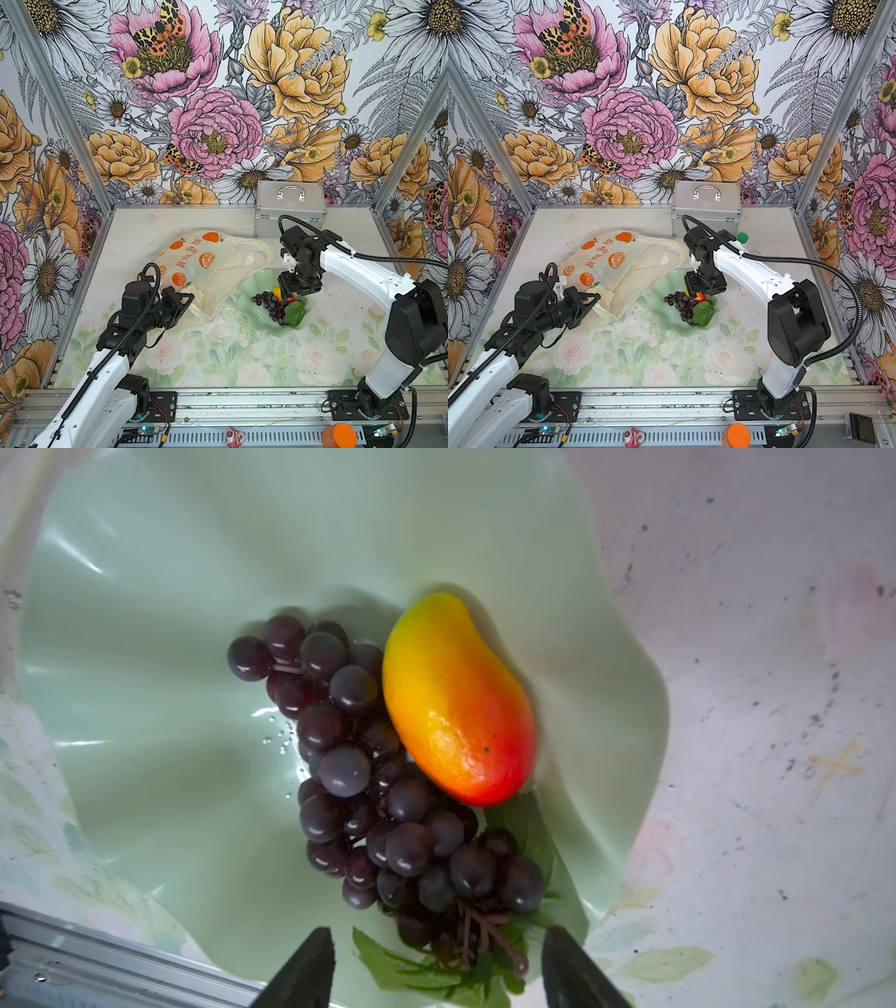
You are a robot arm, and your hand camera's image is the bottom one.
Input: distance the mango at (458, 703) and the point at (40, 594)
Use cm. Digits only.
Output: 13.9
Input: Depth reading at the point at (842, 500)? Use cm. Digits only.
Output: 13.6
Input: Need depth of the mango at (458, 703) from the camera. Use cm. Digits only.
Output: 12.4
Input: Is the point at (626, 945) or the point at (128, 529) the nearer one?
Output: point at (128, 529)
Input: I'd like to know the distance between the point at (626, 945) and the point at (822, 553). Use cm. Digits only.
Output: 20.8
Input: Who's farther from the camera here, the point at (228, 954) or the point at (40, 594)?
Output: point at (228, 954)
Input: Is distance camera to the point at (525, 941) smaller than 6 cm? True or false?
Output: False
